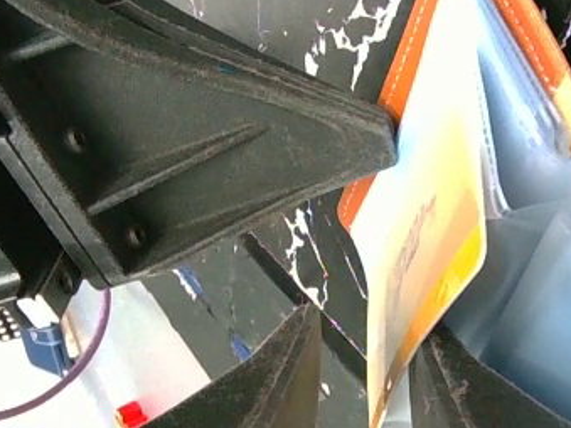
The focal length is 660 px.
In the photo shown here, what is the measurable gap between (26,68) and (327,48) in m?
0.088

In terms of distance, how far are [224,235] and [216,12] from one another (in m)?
0.116

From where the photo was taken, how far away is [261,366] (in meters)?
0.104

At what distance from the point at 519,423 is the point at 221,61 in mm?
114

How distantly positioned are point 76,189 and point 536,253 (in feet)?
0.354

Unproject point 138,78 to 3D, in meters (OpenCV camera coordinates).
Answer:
(-0.034, -0.031, 0.160)

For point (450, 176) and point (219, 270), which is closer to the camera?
point (450, 176)

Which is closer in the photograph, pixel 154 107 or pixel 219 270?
pixel 154 107

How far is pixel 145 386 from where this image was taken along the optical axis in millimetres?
553

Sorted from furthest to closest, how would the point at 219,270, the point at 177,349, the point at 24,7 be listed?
the point at 177,349 → the point at 219,270 → the point at 24,7

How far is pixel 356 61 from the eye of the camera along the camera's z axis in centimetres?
19.4

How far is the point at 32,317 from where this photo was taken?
16.6 cm

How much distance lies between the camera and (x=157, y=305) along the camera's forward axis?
44.6 centimetres

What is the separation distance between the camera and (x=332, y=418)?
28.2 centimetres

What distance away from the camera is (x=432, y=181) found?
0.439 feet

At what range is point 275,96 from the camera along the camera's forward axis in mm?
162

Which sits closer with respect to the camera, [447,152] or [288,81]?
[447,152]

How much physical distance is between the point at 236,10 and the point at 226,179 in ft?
0.315

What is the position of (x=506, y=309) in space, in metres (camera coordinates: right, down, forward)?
(0.039, 0.017, 0.114)

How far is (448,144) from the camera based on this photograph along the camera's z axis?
129 millimetres

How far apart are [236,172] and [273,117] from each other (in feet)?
0.062

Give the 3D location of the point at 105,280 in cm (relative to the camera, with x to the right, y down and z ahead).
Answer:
(-4.6, 1.7, 17.7)

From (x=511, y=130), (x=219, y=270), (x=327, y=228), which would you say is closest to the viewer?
(x=511, y=130)
